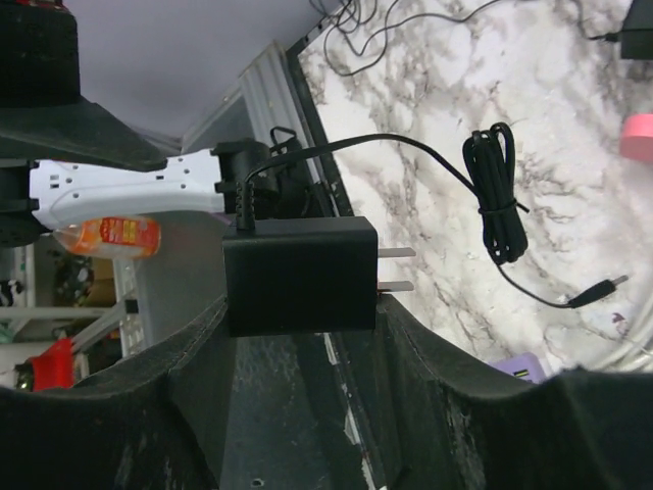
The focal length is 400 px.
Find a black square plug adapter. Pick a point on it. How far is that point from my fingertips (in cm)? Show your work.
Where the fingertips would meet: at (313, 300), depth: about 14.9 cm
Black square plug adapter: at (300, 275), depth: about 12.5 cm
Ahead = object depth - fingertip depth = 12.5 - 14.9 = -2.4 cm
Right of the fingertips: about -0.3 cm
Down from the fingertips: about -1.1 cm
Total distance = sqrt(ahead^2 + right^2 + down^2) = sqrt((-2.4)^2 + (-0.3)^2 + (-1.1)^2) = 2.7 cm
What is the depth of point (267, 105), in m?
0.663
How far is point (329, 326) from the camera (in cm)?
12.8
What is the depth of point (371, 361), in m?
0.488
